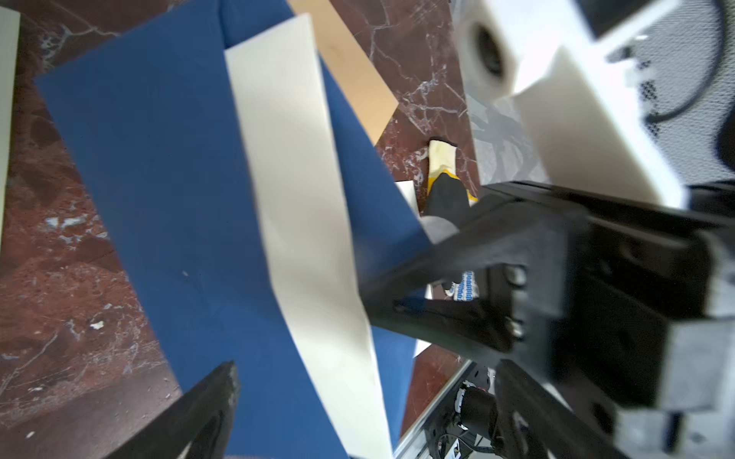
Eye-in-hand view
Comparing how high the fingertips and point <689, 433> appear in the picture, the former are higher.
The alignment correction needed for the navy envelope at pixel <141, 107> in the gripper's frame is 92mm left and 82mm up.
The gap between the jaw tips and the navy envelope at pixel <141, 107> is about 134mm.
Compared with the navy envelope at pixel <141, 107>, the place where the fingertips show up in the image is lower.
